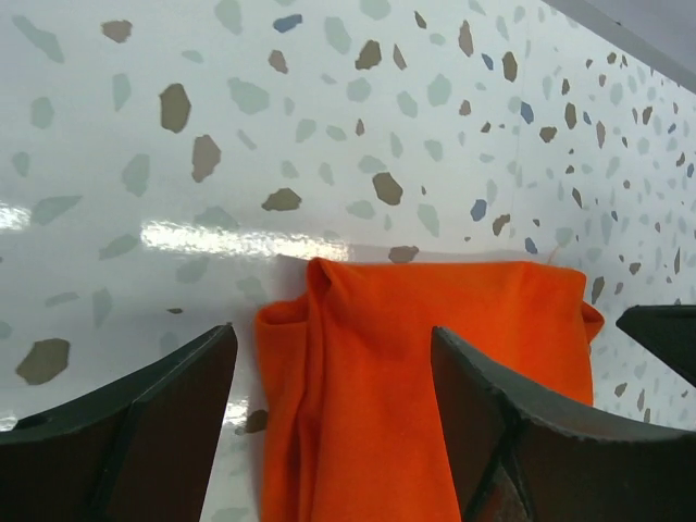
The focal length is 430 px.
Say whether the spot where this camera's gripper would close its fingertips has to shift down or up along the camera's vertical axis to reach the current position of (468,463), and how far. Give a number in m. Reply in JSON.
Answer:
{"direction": "down", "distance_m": 0.025}

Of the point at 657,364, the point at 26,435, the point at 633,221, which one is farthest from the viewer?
the point at 657,364

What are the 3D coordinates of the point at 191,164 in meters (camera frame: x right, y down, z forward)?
(-0.071, -0.043, 0.183)

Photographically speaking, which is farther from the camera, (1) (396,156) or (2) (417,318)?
(1) (396,156)

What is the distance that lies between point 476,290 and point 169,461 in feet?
0.588

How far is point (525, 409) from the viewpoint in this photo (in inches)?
3.08

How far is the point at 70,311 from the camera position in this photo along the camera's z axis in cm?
16.3

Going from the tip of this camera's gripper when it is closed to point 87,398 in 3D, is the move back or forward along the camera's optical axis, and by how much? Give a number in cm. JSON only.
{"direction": "back", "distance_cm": 6.3}

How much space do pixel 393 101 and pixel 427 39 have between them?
1.83 inches

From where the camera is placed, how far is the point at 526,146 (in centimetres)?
29.0

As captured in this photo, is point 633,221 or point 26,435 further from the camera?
point 633,221

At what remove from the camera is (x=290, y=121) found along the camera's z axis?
204 millimetres

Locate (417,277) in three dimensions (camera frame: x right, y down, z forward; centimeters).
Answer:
(3.1, 0.7, 21.5)

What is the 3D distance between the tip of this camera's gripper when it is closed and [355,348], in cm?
4.9

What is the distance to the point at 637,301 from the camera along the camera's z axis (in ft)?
1.229

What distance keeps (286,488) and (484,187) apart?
206mm

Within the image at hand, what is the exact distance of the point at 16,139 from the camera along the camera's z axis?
0.499 ft

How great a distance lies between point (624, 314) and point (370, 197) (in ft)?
0.512

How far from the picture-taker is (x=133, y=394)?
0.086 metres

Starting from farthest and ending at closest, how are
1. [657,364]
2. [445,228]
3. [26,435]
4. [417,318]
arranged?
[657,364] > [445,228] > [417,318] > [26,435]

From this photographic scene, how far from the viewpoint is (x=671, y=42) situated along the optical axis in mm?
376

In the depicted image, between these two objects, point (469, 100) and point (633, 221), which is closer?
point (469, 100)

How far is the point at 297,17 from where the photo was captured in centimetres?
20.3

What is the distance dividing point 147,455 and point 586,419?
8.3 centimetres

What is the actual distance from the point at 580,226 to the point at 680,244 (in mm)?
167

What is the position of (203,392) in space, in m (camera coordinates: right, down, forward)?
(-0.042, 0.035, 0.116)

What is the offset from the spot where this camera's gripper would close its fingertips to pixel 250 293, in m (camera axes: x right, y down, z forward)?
(-0.041, -0.011, 0.050)
